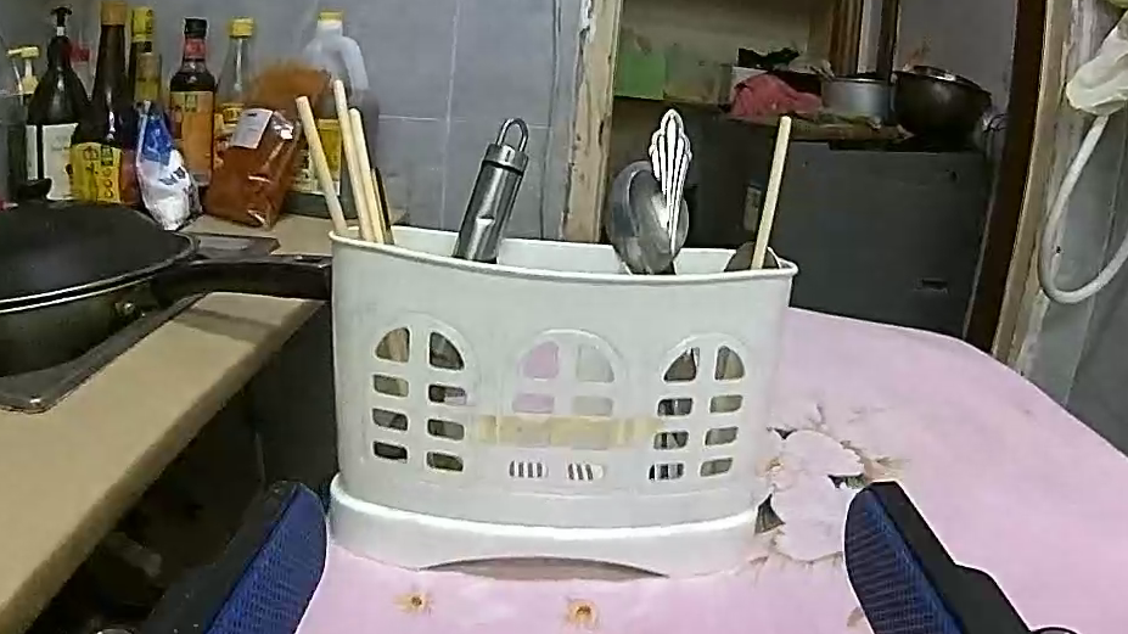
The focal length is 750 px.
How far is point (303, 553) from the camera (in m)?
0.101
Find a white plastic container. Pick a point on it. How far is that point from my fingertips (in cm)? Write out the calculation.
Where the fingertips would meet: at (575, 486), depth ≈ 13.1 cm
White plastic container: at (543, 402), depth ≈ 26.9 cm
Forward = object depth - fingertip depth = 26.9 - 13.1 = 13.8 cm
Right of the fingertips ≈ -1.2 cm
Down from the fingertips ≈ 0.5 cm
Distance = sqrt(forward^2 + right^2 + down^2) = sqrt(13.8^2 + (-1.2)^2 + 0.5^2) = 13.9 cm
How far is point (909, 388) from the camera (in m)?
0.507
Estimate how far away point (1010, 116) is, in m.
1.057
